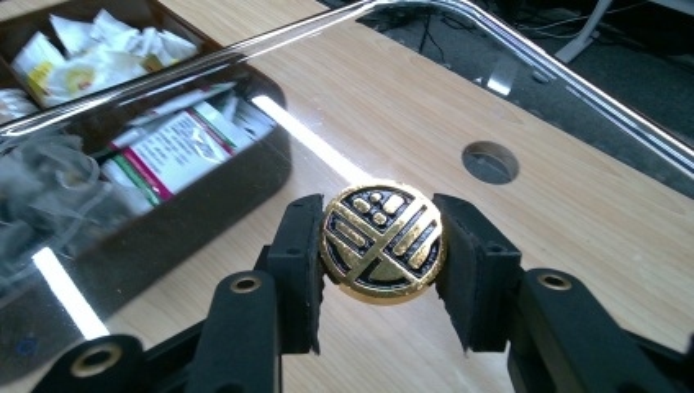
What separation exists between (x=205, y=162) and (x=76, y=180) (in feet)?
0.24

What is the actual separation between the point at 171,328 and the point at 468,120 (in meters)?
0.30

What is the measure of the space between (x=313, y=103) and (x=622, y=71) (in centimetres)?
169.3

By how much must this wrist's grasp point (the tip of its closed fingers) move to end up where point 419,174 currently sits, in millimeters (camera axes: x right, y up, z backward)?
(53, 28, -186)

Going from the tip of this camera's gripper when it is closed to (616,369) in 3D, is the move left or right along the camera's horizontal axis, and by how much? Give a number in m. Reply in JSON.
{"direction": "right", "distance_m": 0.028}

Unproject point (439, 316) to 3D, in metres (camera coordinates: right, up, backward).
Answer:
(0.061, -0.078, -0.231)

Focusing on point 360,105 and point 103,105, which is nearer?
point 103,105

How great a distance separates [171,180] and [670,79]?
195.6cm

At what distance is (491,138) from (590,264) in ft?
0.43

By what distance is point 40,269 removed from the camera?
0.607ft

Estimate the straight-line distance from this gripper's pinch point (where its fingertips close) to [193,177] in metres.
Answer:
0.15

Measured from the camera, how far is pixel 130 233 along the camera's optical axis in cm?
19.1

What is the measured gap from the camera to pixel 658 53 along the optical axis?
5.124 ft

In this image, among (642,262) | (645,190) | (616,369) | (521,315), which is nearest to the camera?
(616,369)

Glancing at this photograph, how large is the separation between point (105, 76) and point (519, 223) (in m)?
0.35

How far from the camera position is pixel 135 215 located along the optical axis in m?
0.21

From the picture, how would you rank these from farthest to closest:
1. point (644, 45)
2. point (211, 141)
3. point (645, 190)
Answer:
point (644, 45), point (645, 190), point (211, 141)

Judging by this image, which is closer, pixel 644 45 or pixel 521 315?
pixel 521 315

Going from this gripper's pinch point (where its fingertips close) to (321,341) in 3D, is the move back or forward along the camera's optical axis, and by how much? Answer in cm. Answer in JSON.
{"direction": "forward", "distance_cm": 10.6}

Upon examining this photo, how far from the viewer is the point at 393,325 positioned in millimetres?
226

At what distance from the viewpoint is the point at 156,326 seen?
0.22 metres

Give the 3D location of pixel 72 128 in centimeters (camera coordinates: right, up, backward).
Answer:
(-19.3, 4.9, -24.9)

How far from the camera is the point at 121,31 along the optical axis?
329 mm

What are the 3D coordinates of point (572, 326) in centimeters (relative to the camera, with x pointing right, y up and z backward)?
(3.6, -2.1, -5.6)

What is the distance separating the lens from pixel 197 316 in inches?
8.80

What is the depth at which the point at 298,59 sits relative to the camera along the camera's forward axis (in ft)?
1.25

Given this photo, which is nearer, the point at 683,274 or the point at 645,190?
the point at 683,274
